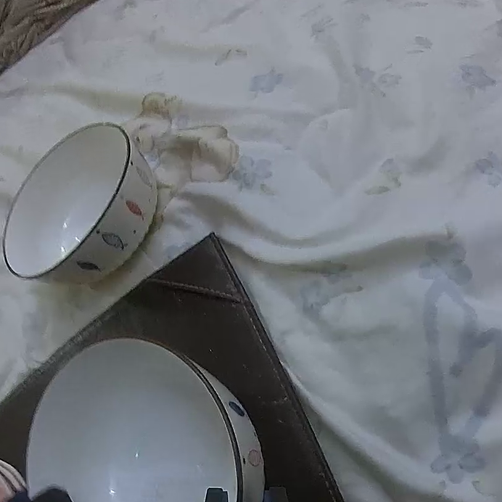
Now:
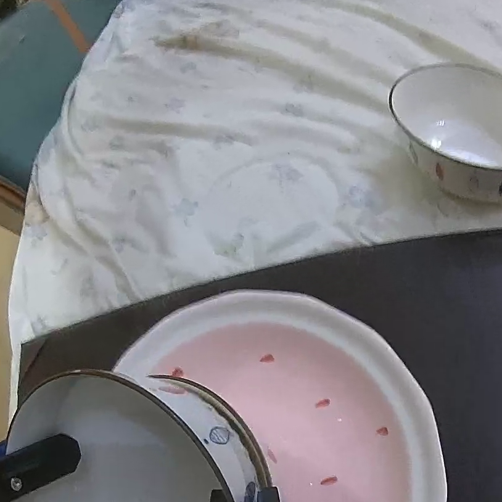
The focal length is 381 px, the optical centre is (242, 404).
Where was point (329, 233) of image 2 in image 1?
[19, 365]
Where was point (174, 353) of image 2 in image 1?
out of view
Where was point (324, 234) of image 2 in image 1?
[16, 367]
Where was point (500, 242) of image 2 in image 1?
[124, 311]
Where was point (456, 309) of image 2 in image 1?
hidden
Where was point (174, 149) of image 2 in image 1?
out of view
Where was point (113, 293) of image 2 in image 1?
out of view
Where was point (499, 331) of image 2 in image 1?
hidden
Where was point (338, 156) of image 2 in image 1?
[21, 282]
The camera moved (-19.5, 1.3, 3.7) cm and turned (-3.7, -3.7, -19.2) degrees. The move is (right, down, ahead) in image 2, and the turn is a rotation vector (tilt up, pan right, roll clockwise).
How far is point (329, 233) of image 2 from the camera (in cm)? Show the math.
In image 1: (19, 365)
Lens distortion: too large to triangulate
Depth ≈ 23.1 cm
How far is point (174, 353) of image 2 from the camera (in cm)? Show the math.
In image 1: out of view, so can't triangulate
Depth ≈ 21.3 cm
